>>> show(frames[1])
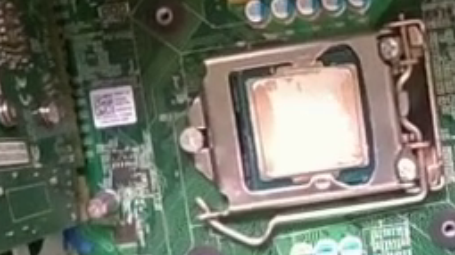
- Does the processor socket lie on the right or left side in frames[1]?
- Right.
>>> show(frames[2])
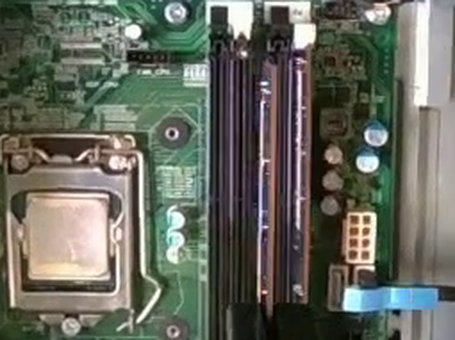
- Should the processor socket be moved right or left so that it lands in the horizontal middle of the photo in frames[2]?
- Right.
